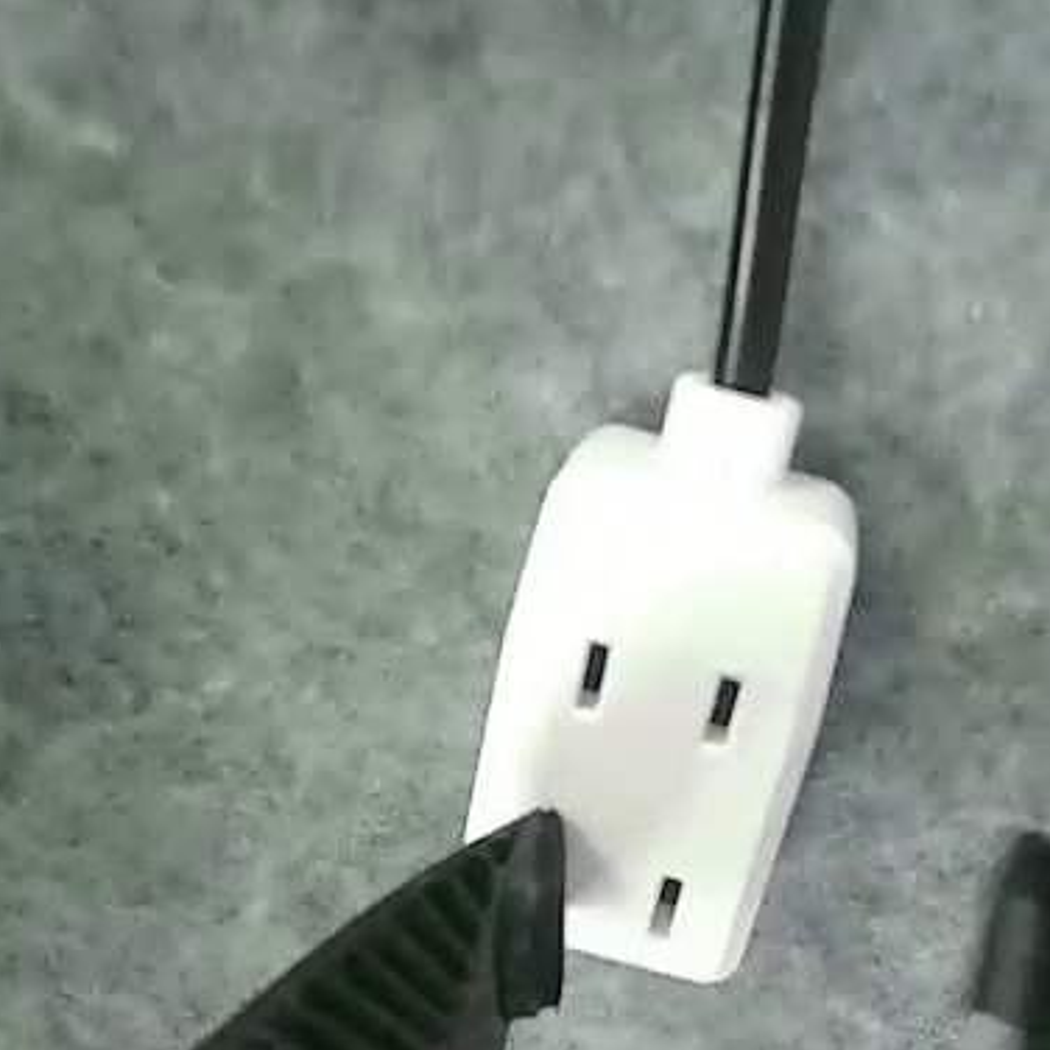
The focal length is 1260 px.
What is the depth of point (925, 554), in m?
0.129
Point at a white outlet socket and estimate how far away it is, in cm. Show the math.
Location: (660, 705)
Endpoints: (506, 627), (825, 711)
Apparent size = sqrt((825 - 506)**2 + (711 - 627)**2) = 330 px
Real size ~ 3.2 cm
Distance from the camera = focal length * real size / apparent size = 1260 * 3.2 / 330 = 12.2 cm
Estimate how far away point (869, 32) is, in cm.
11.0
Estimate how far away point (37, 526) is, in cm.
12.9
